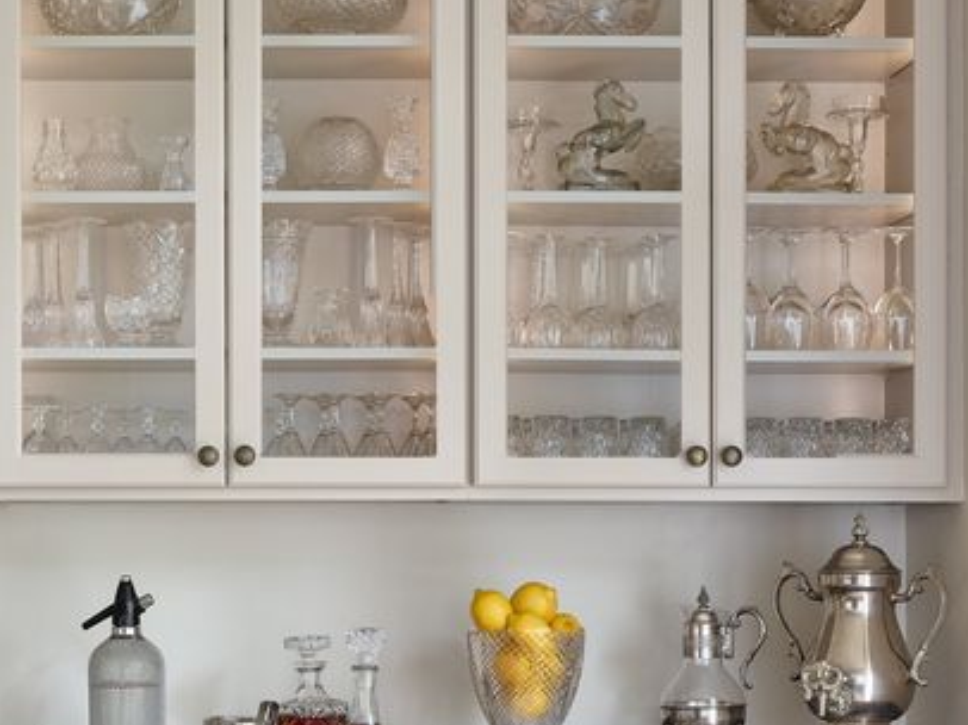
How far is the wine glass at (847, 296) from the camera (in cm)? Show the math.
Edge pixels: (845, 232), (844, 351)
True size: about 19.4 cm
Size in pixels = sqrt((845 - 844)^2 + (351 - 232)^2) = 119 px
Focal length: about 1840 px
Distance from the camera = focal length * true size / size in pixels = 1840 * 19.4 / 119 = 300.0 cm
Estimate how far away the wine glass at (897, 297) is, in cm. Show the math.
Edge pixels: (895, 227), (895, 352)
True size: about 20.2 cm
Size in pixels = 352 - 227 = 125 px
Distance from the camera = focal length * true size / size in pixels = 1840 * 20.2 / 125 = 297.3 cm
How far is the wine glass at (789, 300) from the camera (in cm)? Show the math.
Edge pixels: (790, 233), (789, 351)
True size: about 19.2 cm
Size in pixels = sqrt((790 - 789)^2 + (351 - 233)^2) = 118 px
Distance from the camera = focal length * true size / size in pixels = 1840 * 19.2 / 118 = 299.4 cm
